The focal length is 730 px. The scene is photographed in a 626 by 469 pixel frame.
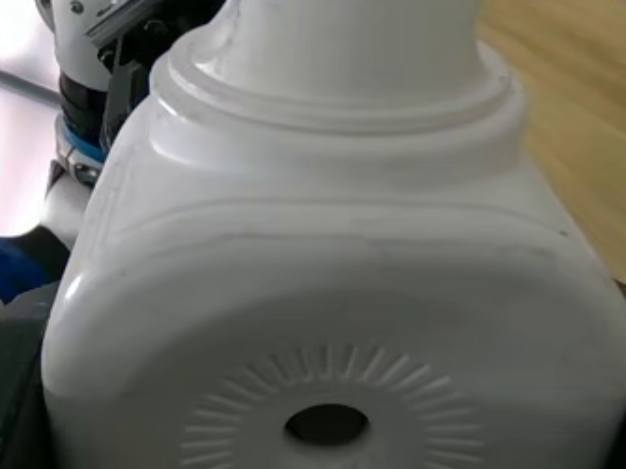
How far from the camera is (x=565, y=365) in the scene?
67mm

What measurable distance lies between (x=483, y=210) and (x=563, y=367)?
0.64 inches

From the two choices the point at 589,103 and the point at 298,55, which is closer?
the point at 298,55

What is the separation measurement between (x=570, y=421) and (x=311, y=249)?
31 millimetres

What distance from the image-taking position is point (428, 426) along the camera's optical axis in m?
0.072

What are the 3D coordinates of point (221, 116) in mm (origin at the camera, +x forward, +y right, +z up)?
(66, -8, 11)

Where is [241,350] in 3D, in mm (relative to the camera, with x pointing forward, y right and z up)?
(64, -6, -10)

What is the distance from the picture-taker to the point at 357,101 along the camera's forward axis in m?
0.064

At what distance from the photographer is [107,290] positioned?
0.199 ft

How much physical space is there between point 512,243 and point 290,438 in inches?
1.15

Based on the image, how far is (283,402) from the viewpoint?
2.71 inches

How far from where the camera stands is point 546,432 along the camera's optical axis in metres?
0.072

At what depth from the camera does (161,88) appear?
7.2 centimetres

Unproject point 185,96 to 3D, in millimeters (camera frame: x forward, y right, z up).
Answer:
(68, -12, 13)

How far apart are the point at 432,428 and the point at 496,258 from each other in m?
0.020

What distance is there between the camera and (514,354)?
2.61 inches

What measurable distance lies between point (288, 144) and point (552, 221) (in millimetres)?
25

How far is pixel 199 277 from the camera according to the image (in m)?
0.060

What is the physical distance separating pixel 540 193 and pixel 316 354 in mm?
26

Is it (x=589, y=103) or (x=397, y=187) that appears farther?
(x=589, y=103)

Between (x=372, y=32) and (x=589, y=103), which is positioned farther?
(x=589, y=103)
